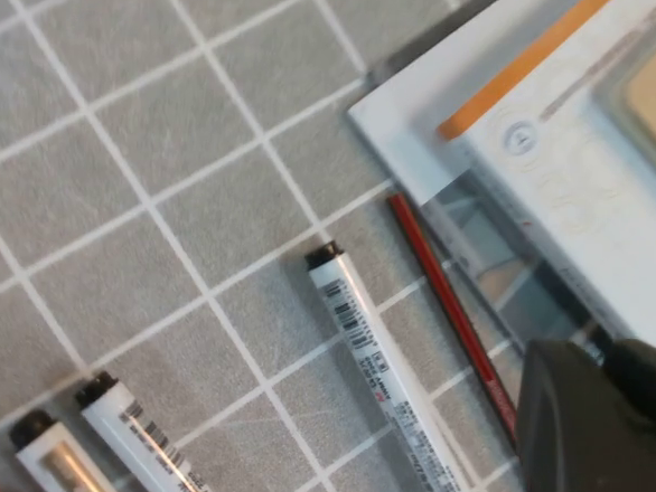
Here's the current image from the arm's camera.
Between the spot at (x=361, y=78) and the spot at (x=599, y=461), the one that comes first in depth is the spot at (x=599, y=461).
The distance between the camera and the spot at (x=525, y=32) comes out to 10.4 inches.
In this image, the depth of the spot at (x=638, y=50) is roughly 10.0 inches.
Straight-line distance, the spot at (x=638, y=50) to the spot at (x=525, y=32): 1.6 inches.
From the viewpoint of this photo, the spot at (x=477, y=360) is 10.0 inches away.
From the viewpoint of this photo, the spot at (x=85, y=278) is 9.1 inches away.
